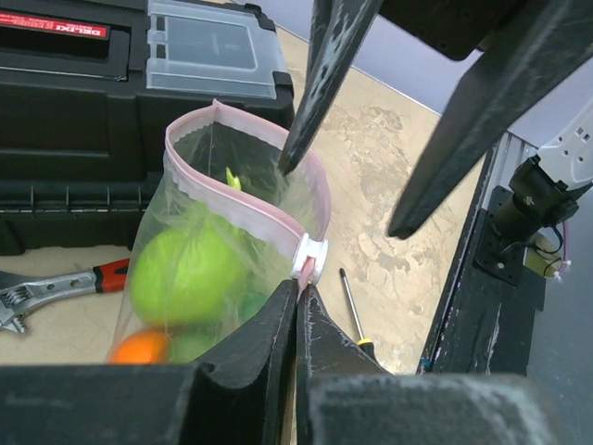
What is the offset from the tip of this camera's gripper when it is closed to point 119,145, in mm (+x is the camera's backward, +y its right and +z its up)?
(-177, -141, 87)

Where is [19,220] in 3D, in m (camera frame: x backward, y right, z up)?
(-0.373, -0.250, 0.002)

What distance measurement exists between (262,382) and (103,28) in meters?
0.37

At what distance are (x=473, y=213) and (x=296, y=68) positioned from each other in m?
0.42

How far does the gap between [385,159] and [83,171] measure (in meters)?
0.46

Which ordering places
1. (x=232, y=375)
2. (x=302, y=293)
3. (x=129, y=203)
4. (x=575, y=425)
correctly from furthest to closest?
(x=575, y=425)
(x=129, y=203)
(x=302, y=293)
(x=232, y=375)

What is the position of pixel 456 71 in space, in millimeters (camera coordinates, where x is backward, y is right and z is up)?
(-777, 319, 300)

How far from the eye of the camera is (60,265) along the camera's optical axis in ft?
1.39

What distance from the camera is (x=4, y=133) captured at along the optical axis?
302 millimetres

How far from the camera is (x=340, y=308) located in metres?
0.47

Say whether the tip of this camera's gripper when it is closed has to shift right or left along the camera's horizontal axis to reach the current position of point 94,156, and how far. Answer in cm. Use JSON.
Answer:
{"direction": "left", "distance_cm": 16.2}

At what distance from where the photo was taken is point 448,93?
81.0 centimetres

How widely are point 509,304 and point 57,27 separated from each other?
1.922 feet

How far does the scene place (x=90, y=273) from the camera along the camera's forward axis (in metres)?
0.42

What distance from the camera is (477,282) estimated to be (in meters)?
0.54

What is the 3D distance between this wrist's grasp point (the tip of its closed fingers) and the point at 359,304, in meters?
0.35

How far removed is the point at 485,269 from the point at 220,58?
44.2 centimetres

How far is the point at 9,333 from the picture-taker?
1.234 feet

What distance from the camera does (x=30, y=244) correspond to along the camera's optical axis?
1.371 ft

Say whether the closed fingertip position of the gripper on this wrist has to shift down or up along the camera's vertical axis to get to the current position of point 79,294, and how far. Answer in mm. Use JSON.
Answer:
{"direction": "down", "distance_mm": 47}

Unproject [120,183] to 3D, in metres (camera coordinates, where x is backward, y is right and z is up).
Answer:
(-0.352, -0.151, 0.034)

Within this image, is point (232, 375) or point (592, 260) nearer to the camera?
point (232, 375)

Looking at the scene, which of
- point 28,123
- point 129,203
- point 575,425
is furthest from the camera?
point 575,425

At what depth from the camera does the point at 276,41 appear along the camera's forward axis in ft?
1.29

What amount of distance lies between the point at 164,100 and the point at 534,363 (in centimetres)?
51.1

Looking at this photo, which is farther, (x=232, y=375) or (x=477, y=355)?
(x=477, y=355)

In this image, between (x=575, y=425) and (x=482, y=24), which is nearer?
(x=482, y=24)
